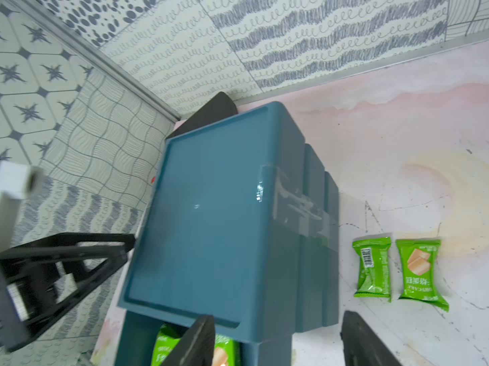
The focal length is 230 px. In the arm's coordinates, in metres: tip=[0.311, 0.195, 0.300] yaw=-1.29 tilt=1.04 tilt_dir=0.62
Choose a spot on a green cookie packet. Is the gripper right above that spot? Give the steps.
Green cookie packet: at (418, 250)
Where the gripper would land: (375, 326)
Error right in the picture ≈ 0.072 m
Error up in the picture ≈ 0.085 m
Picture right, in the arm's axes = (cos(yaw), sin(yaw)) = (cos(-1.29), sin(-1.29)) = (0.277, -0.961)
Picture up, in the arm's axes = (-sin(yaw), cos(yaw)) = (0.961, 0.277)
Move = error right · picture right + error up · picture up = 0.072 · (0.277, -0.961) + 0.085 · (0.961, 0.277) = (0.102, -0.046) m
Target = tip + move = (0.311, 0.195) + (0.102, -0.046) = (0.413, 0.149) m
Length of the move = √(0.102² + (-0.046)²) = 0.112 m
Lined up (within 0.02 m)? 0.112 ≥ 0.02, so no
